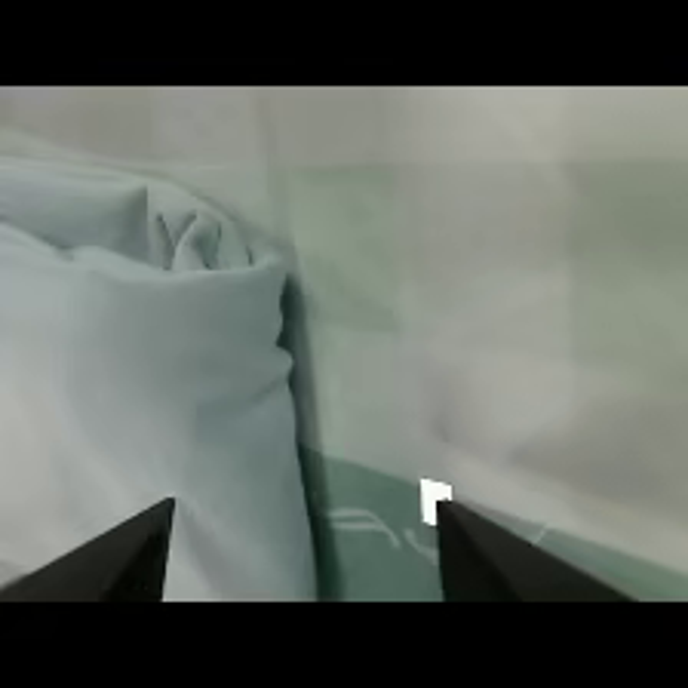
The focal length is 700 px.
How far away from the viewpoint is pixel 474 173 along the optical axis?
15.3 centimetres

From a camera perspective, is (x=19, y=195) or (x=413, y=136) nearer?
(x=413, y=136)

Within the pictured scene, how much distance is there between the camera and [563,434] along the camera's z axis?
0.530 ft

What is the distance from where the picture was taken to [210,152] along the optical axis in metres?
0.201

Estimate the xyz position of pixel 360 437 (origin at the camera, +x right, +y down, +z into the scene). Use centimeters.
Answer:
(1.8, 1.6, 20.8)

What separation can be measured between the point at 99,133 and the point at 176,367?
0.082 m

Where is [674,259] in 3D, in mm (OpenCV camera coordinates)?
(71, -23, 133)

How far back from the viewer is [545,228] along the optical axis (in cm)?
14.7

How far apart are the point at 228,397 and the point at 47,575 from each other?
89 mm

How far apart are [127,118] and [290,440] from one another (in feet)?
0.371

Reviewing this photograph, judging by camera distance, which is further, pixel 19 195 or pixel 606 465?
pixel 19 195

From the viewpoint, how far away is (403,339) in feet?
0.599

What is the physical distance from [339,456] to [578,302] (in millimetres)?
92

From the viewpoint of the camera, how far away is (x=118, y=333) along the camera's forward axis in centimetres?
22.6

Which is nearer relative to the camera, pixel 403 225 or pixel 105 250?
pixel 403 225

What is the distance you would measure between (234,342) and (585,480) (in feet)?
0.342

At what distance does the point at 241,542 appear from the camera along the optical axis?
9.03 inches

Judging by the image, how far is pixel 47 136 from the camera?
250 mm

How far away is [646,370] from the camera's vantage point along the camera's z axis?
5.66 inches

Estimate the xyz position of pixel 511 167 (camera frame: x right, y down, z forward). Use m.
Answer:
(0.044, -0.045, 0.147)

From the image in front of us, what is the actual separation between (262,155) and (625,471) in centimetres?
12.0
